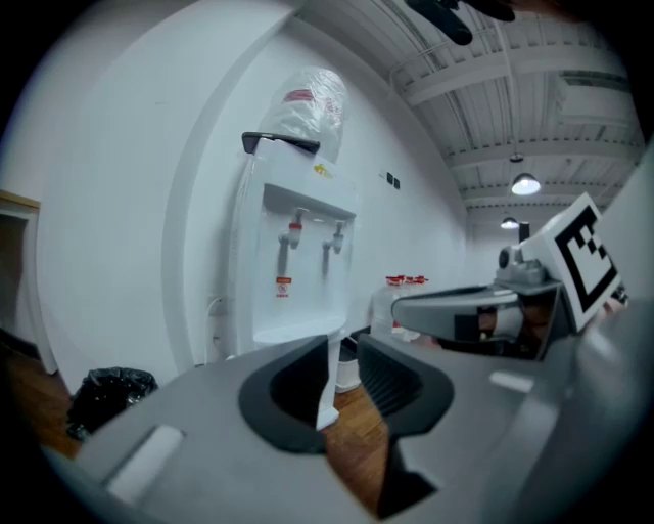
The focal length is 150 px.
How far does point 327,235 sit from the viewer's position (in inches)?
14.68

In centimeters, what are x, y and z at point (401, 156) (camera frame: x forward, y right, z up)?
(131.8, 71.6, 105.8)

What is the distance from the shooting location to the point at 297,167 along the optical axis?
0.273 m

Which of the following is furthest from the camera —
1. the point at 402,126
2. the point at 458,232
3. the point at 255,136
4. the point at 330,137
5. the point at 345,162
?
the point at 458,232

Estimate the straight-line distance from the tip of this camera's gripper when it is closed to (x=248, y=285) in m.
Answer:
0.195

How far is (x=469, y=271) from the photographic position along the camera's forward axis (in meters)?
3.205

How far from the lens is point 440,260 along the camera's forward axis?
2038 mm

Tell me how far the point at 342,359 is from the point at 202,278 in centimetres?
69.7

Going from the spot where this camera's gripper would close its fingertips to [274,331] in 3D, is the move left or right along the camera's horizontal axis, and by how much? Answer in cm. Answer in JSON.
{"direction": "left", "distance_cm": 12.3}

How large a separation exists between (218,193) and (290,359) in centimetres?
69.3

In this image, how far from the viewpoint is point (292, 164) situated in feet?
0.872

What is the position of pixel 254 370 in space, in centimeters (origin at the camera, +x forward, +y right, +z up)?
(5.9, -3.6, -5.3)

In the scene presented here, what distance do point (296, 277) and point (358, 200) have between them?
0.830 ft

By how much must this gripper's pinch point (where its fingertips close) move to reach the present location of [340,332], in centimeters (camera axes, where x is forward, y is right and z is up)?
(26.9, 1.8, -13.7)

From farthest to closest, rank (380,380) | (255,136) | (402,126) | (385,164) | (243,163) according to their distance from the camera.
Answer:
(402,126) > (385,164) > (243,163) > (255,136) > (380,380)

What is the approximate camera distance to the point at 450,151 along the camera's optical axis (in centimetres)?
213.5

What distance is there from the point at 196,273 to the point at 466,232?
5299 mm

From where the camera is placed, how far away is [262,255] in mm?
275

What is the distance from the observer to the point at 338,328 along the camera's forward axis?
34.6 centimetres

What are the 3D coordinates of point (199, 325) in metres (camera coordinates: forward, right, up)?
(0.485, -0.534, -0.271)

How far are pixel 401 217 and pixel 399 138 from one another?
90.9 cm

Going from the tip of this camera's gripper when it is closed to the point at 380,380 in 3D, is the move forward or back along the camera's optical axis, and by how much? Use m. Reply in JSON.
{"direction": "back", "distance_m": 0.039}

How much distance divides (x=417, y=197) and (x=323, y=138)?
5.108 feet

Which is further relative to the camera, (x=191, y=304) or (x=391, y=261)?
(x=391, y=261)

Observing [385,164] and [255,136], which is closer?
[255,136]

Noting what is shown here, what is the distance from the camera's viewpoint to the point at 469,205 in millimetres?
3353

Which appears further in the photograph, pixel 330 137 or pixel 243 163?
pixel 243 163
